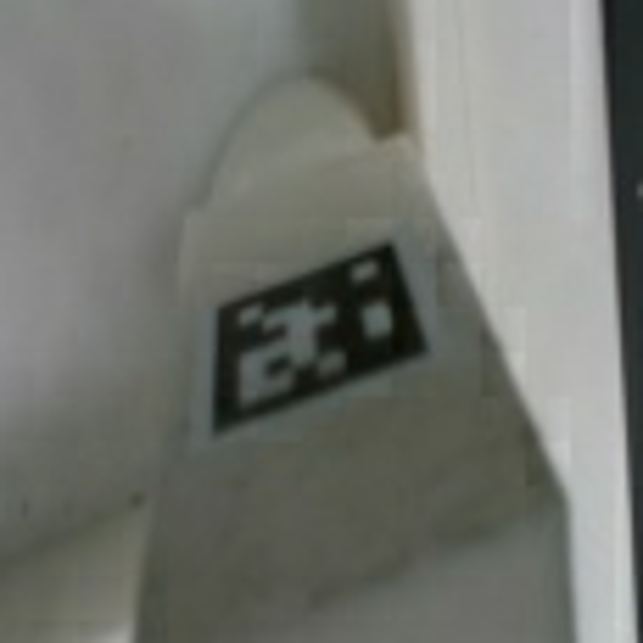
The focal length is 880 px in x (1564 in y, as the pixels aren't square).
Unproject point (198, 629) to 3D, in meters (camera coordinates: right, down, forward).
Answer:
(-0.009, 0.013, 0.067)

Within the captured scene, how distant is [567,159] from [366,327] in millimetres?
53

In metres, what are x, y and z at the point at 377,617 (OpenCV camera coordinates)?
(0.004, 0.012, 0.066)

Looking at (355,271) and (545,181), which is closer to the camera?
(355,271)

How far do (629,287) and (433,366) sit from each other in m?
0.097

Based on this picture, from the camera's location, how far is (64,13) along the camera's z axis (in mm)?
143

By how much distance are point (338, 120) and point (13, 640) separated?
6.8 centimetres

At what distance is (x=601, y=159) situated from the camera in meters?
0.129

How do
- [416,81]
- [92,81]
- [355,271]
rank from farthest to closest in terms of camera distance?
1. [92,81]
2. [416,81]
3. [355,271]

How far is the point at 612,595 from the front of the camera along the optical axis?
0.469 ft

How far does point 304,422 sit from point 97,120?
7.9 centimetres

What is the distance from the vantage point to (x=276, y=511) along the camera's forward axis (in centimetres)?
7.3

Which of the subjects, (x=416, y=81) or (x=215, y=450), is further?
(x=416, y=81)

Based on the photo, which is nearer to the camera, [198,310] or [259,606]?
[259,606]

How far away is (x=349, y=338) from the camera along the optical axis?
0.088m

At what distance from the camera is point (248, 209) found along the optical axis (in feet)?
0.382

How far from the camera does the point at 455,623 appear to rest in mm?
67

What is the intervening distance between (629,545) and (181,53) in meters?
0.086

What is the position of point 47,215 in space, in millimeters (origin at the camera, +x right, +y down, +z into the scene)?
(-45, -10, 148)

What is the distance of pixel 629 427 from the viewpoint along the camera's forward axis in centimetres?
17.0

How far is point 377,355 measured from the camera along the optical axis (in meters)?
0.084

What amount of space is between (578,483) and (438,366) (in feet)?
0.218

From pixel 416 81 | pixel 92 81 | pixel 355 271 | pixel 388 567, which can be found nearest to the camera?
pixel 388 567
